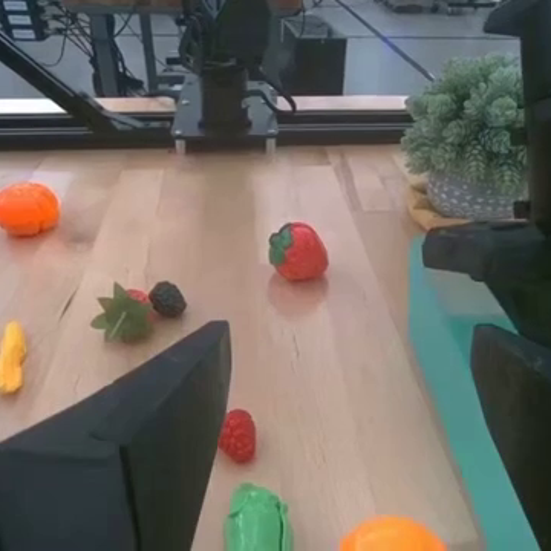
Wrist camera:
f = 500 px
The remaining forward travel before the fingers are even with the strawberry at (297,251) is 26.7 centimeters.
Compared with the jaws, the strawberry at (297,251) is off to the left.
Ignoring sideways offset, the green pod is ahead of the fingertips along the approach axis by 7.0 centimeters.
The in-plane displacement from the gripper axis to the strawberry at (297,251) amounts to 1.5 centimeters left and 6.3 centimeters down.
